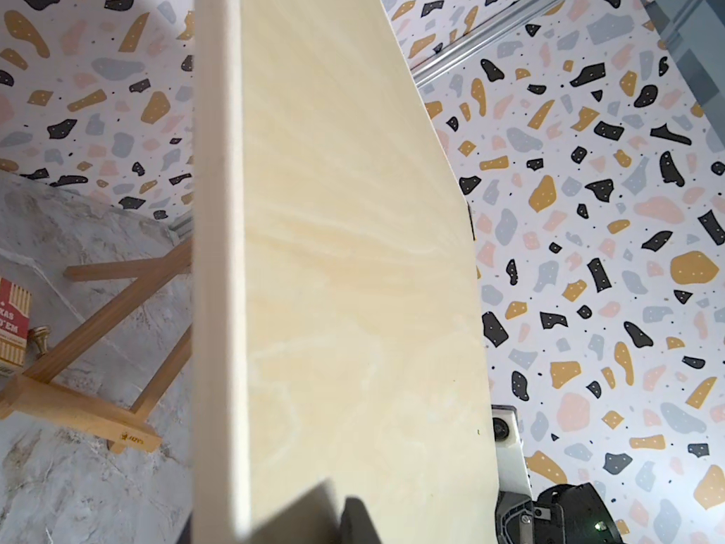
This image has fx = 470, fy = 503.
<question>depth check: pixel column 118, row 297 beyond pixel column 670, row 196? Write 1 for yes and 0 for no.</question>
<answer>0</answer>
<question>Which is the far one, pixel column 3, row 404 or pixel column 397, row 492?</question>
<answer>Pixel column 3, row 404.</answer>
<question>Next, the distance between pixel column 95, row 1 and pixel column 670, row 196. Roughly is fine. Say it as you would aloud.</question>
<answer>Ninety centimetres.</answer>
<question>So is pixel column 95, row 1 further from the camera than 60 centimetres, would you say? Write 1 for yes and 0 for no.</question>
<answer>0</answer>
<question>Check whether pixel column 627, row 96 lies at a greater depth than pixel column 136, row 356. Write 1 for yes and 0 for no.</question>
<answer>1</answer>
